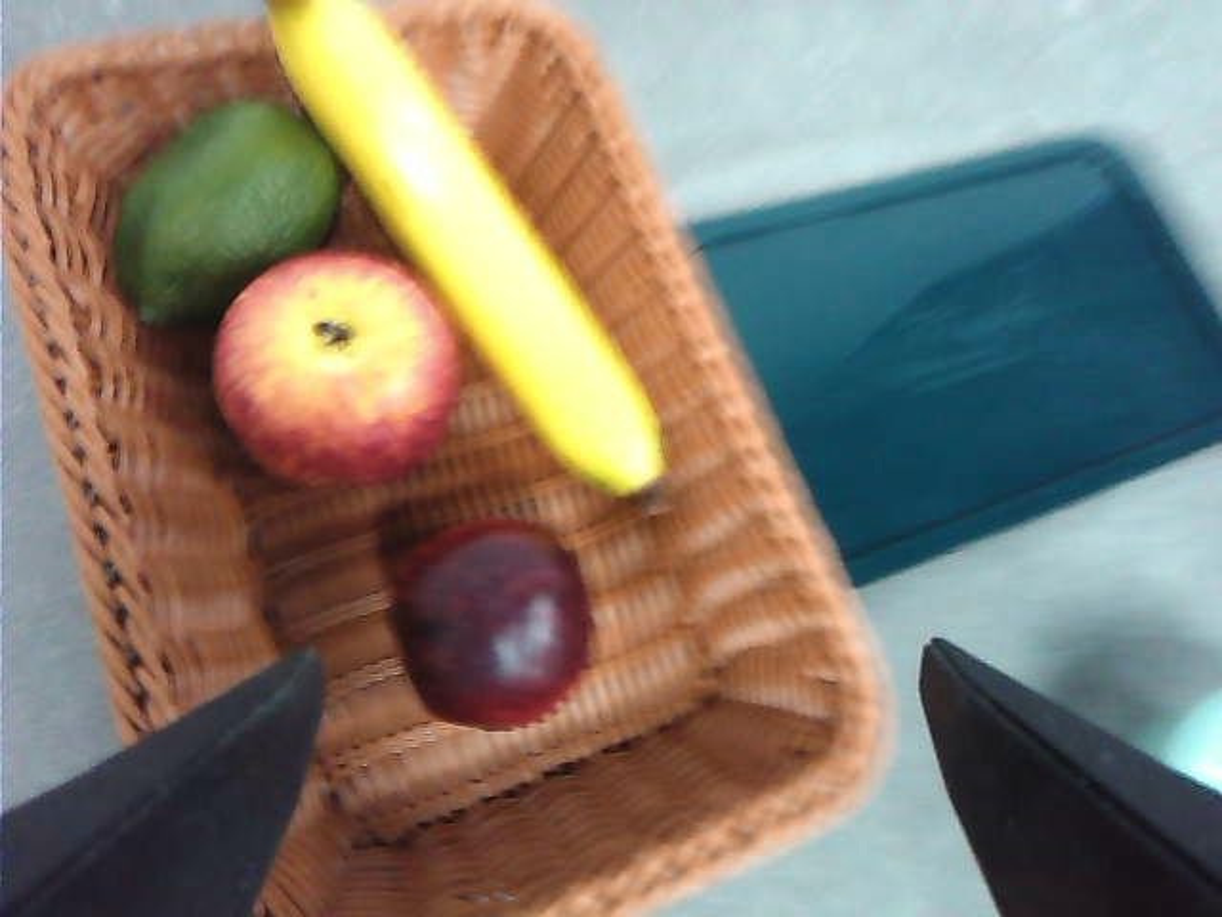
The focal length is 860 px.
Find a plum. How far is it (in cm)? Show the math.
Location: (491, 623)
Edges: (463, 526), (526, 725)
Size in the image = sqrt((526 - 463)**2 + (725 - 526)**2) = 209 px
True size ~ 5.8 cm
Distance = focal length * true size / size in the image = 860 * 5.8 / 209 = 23.9 cm
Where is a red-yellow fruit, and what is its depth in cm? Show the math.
Location: (338, 369)
Edges: (337, 251), (337, 480)
Size in the image = 480 - 251 = 229 px
True size ~ 6.7 cm
Distance = focal length * true size / size in the image = 860 * 6.7 / 229 = 25.2 cm
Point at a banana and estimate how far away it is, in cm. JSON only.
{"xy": [468, 251], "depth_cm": 28.3}
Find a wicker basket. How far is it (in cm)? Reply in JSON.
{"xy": [115, 480], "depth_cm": 23.4}
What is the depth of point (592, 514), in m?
0.313
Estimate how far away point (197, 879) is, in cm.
9.4
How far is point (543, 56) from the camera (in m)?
0.314
